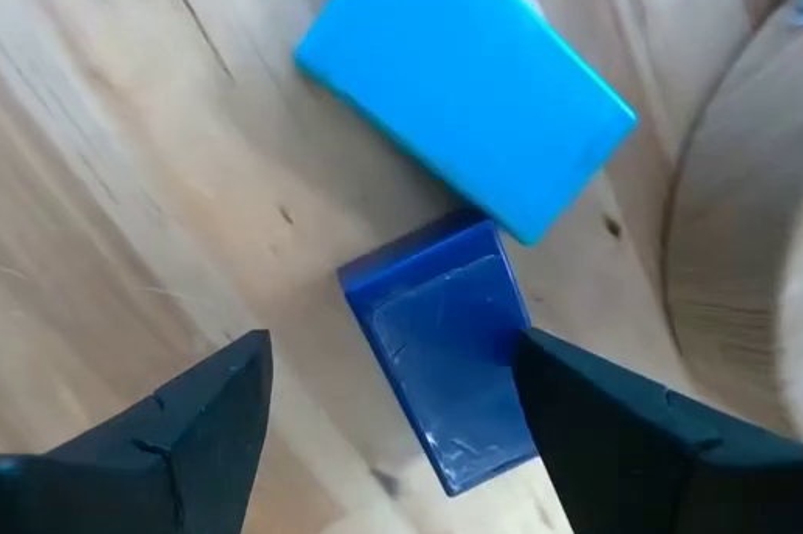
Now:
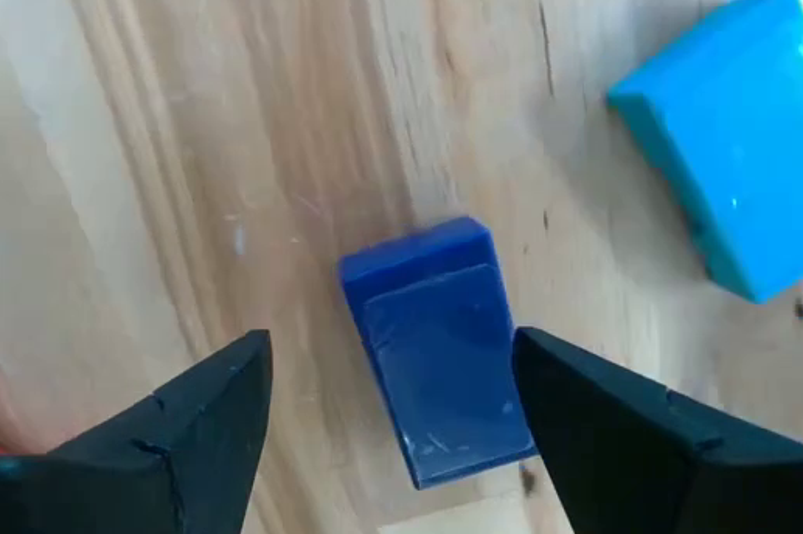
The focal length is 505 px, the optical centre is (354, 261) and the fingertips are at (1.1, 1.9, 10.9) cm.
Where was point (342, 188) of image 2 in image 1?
[42, 244]
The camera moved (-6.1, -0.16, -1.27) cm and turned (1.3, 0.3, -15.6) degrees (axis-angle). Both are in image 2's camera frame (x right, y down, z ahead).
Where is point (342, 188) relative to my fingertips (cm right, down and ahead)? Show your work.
Same point in image 1: (42, 244)
Lens distortion: small
Without the rotation = (42, 244) rotated by (-1.3, -0.3, 15.6) degrees = (54, 172)
Parallax in x = 54 - 342 = -288 px
Pixels from centre = 54 - 354 = -300 px
Depth = (focal length * move right - pixels from centre * move ahead) / parallax = (505 * (-6.1) - (-300) * (-1.27)) / (-288) = (-3080.5 - 381) / (-288) = -3461.5 / (-288) = 12.0 cm
Right of the camera = (x - centre x) * depth / focal length = (342 - 354) * 12.0 / 505 = -0.3 cm
Down from the camera = (y - centre y) * depth / focal length = (188 - 261) * 12.0 / 505 = -1.7 cm
Offset = (right, down, depth) - fingertips = (-0.3, -1.7, 12.0) - (1.1, 1.9, 10.9) = (-1.4, -3.6, 1.1) cm
Between the fingers? no
